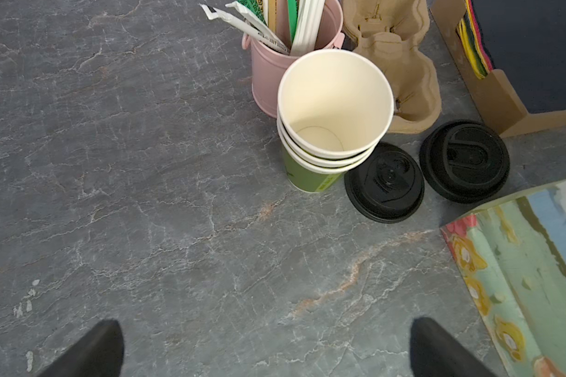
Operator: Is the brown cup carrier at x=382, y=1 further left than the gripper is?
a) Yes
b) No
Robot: b) No
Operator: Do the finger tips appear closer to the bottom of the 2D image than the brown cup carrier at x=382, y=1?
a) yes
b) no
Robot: a) yes
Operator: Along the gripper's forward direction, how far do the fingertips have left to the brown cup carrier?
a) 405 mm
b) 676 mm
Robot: a) 405 mm
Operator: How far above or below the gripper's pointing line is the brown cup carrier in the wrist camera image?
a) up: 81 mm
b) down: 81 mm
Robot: a) up: 81 mm
